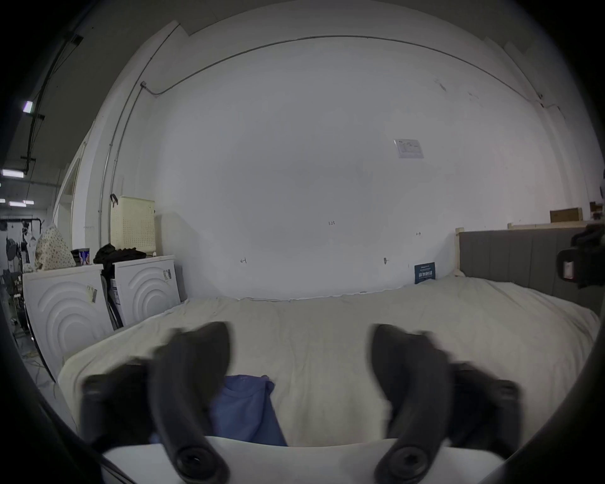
Point (x=167, y=172) has a depth from the camera of 52.5 in.
Straight-line distance, point (x=322, y=199) to point (x=167, y=172): 59.5 in.
Of point (x=311, y=264) and point (x=343, y=329), the shallower in depth is point (x=343, y=329).
Behind point (x=279, y=304), at a greater camera distance, sits point (x=206, y=275), by 11.3 in.
The distance between the lens and point (x=322, y=199) is 45.8 in.
The distance from point (x=343, y=329) to point (x=279, y=304) is 18.9 in.
Along the camera's viewing axis, point (x=389, y=98) is 42.1 in out.
The distance separating point (x=311, y=264) and point (x=206, y=275) is roughly 33.1 in.
